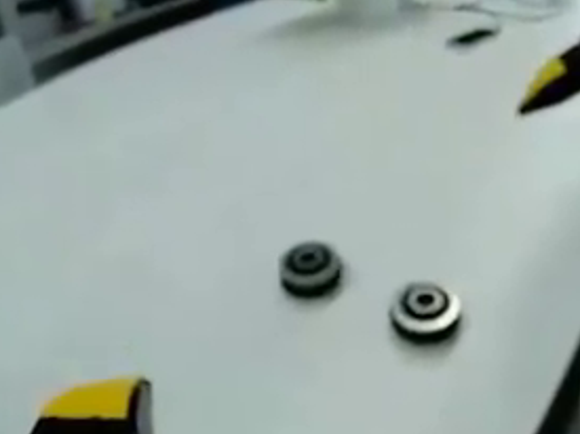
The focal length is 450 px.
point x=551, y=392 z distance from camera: 20.4 cm
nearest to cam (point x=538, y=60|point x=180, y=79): Point x=538, y=60
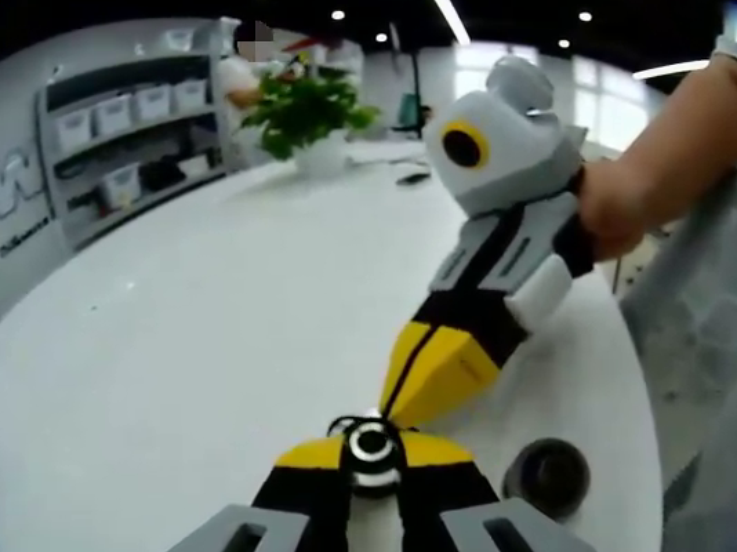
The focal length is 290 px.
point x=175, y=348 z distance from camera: 20.1 cm
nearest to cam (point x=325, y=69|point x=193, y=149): Point x=193, y=149
